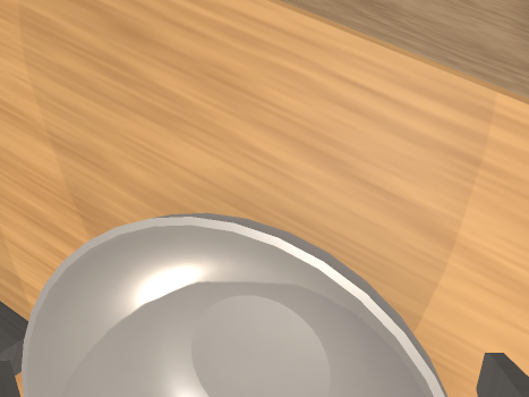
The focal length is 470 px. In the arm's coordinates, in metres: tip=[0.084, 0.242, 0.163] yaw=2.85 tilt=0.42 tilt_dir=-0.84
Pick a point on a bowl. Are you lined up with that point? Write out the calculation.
Bowl: pixel (225, 356)
Where the gripper would land: (319, 257)
Error right in the image ≈ -0.053 m
Error up in the image ≈ -0.070 m
Image right, in the arm's axes = (cos(yaw), sin(yaw)) = (cos(2.85), sin(2.85)) = (-0.958, 0.287)
Image up, in the arm's axes = (-sin(yaw), cos(yaw)) = (-0.287, -0.958)
Move = error right × image right + error up × image up = -0.053 × (-0.958, 0.287) + (-0.070) × (-0.287, -0.958) = (0.071, 0.052) m
Target = tip + move = (0.084, 0.242) + (0.071, 0.052) = (0.155, 0.294) m
Distance to move = √(0.071² + 0.052²) = 0.088 m
Lined up (within 0.02 m)? 0.088 ≥ 0.02, so no
